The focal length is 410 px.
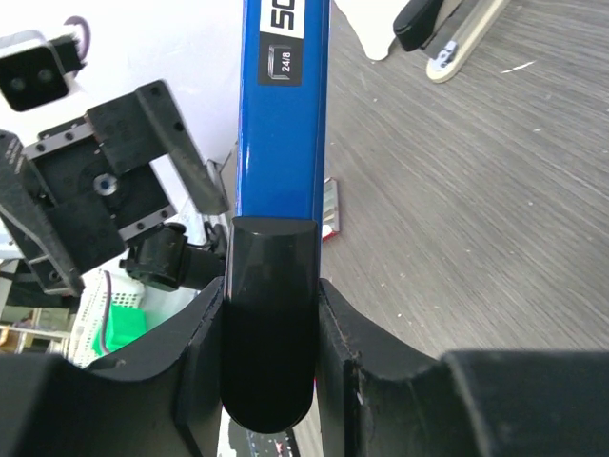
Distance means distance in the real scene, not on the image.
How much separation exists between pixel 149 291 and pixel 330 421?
0.925 m

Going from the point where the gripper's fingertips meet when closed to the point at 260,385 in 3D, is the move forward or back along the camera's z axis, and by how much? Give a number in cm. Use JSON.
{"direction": "back", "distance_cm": 3.5}

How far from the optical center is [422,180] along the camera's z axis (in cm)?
37.2

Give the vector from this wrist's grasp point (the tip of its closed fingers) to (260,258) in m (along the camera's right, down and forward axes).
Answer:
(0.001, -0.012, -0.036)

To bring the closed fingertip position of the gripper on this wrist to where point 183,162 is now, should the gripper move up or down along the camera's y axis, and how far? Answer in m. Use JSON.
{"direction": "up", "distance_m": 0.064}

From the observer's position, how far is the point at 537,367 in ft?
0.112

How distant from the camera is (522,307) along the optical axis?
0.892 ft

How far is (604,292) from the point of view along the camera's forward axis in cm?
23.9

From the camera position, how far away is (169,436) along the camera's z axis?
0.219 ft

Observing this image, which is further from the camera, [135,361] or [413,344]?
[413,344]

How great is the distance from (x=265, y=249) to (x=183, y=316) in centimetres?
2.8

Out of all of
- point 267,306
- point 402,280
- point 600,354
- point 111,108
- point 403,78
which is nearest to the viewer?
point 600,354

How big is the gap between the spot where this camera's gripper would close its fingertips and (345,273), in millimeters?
275

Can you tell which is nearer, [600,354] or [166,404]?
[600,354]

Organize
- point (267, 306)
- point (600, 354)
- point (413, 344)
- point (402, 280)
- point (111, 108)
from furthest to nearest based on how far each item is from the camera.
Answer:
point (402, 280) > point (413, 344) > point (111, 108) > point (267, 306) > point (600, 354)

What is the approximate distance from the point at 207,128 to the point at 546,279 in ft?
2.266

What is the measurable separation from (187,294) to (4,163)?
0.530 m

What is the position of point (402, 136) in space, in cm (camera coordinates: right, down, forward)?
(9.5, -8.9, 40.7)

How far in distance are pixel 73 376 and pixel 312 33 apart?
11.3cm

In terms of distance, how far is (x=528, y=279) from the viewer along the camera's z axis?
274 mm

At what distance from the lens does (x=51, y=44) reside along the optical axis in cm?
25.6

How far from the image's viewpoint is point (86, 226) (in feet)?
0.902

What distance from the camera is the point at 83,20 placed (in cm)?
63.7

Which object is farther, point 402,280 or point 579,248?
point 402,280

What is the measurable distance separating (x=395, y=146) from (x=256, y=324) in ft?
1.094

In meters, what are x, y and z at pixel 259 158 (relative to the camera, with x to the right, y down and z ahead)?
(-0.013, -0.020, 0.120)

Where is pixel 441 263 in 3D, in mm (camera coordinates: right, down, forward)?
(107, 27, 331)
